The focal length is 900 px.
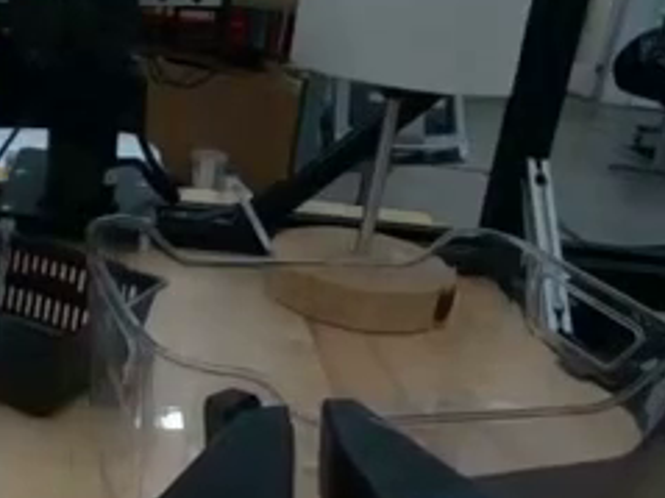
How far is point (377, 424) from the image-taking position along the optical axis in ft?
0.32

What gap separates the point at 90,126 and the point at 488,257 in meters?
0.38

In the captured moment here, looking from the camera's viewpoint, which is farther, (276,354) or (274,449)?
(276,354)

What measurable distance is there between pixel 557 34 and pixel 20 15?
1.390ft

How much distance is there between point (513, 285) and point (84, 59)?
0.42 meters

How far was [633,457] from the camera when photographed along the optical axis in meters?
0.43

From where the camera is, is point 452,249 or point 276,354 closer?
point 276,354

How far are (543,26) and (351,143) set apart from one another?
172 mm

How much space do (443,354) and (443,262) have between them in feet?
0.35

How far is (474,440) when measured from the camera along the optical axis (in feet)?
1.72

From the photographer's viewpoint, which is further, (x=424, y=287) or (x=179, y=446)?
(x=424, y=287)

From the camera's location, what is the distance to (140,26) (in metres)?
0.51

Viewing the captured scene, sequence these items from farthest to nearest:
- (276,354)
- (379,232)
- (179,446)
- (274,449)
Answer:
(379,232), (276,354), (179,446), (274,449)

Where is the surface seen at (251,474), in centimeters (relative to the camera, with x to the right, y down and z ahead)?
(-0.7, 2.1, 8.1)

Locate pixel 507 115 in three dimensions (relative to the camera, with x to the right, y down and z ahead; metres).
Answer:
(0.140, -0.108, 0.760)

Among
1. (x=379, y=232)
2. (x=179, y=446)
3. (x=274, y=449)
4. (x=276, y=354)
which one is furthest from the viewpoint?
(x=379, y=232)

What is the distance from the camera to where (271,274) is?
2.238 ft

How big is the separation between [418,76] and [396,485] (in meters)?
0.55

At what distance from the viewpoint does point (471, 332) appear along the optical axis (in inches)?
26.60

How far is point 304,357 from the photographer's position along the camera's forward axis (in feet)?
1.93

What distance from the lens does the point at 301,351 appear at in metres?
0.59

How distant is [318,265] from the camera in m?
0.67

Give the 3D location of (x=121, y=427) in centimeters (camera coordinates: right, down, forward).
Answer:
(-10.9, 9.2, 45.2)
